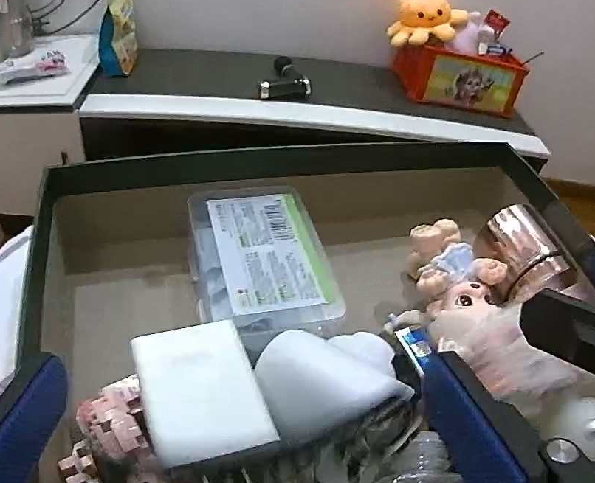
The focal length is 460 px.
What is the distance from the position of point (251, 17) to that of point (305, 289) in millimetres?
1122

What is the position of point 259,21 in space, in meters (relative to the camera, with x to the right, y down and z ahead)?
(-0.091, -0.596, 1.130)

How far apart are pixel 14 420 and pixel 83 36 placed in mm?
1269

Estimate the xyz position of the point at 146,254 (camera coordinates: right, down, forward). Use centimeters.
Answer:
(-7.9, 0.7, 22.9)

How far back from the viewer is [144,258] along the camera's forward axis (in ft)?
0.75

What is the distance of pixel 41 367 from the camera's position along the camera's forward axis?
0.303 ft

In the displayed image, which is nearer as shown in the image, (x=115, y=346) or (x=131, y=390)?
(x=131, y=390)

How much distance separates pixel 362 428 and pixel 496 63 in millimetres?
1150

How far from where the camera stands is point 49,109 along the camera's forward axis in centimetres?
84.7

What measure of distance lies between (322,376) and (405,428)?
0.05 m

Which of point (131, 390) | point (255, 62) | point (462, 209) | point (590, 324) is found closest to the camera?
point (590, 324)

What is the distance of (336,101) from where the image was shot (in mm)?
1043

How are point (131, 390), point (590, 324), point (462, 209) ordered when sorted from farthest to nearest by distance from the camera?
point (462, 209) > point (131, 390) > point (590, 324)

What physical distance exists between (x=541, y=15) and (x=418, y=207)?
4.311 feet

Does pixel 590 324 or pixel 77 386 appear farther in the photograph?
pixel 77 386

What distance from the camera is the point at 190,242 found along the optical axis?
23.4 cm

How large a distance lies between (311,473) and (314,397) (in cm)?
4.3

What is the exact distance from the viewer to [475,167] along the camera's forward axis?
0.899ft

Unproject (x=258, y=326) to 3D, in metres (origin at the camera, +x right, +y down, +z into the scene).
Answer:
(-0.015, 0.033, 0.177)

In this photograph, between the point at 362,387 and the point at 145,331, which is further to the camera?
the point at 145,331

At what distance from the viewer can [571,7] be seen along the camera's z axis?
1.13m

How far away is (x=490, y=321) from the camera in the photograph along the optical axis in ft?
0.63

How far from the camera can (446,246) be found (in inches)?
8.65
